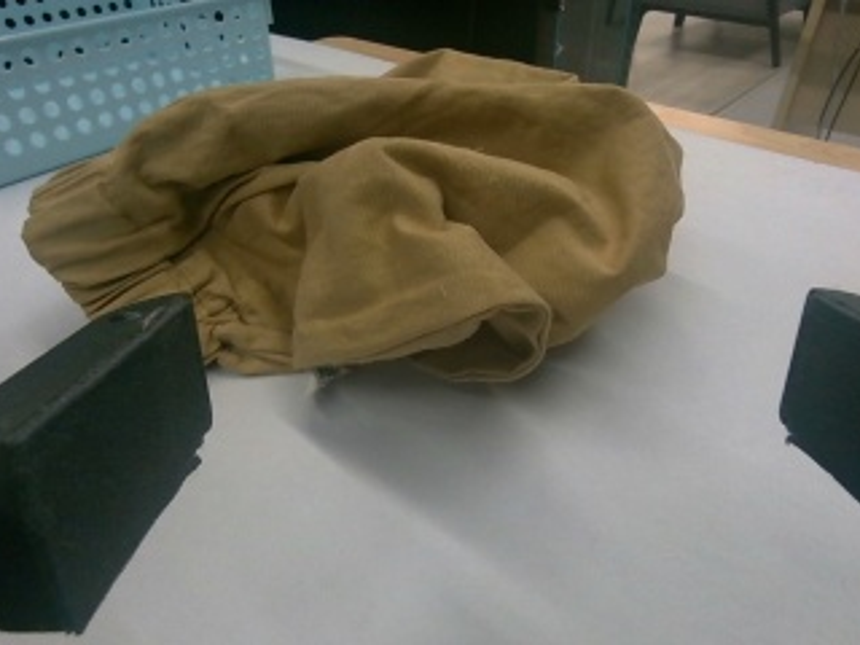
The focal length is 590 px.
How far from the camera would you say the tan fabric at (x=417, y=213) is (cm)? 17.5 centimetres
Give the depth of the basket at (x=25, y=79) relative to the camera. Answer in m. 0.351 metres
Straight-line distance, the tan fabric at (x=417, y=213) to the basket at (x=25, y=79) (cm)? 32.6 centimetres
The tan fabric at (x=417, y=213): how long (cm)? 23.6 centimetres
